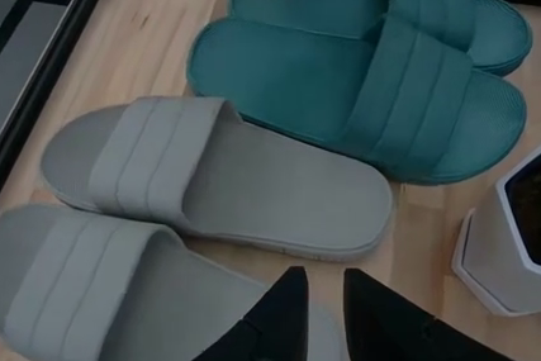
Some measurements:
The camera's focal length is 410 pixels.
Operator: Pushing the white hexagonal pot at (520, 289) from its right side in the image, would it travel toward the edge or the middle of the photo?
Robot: the middle
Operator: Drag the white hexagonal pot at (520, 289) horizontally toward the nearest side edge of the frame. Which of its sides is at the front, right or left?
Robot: right
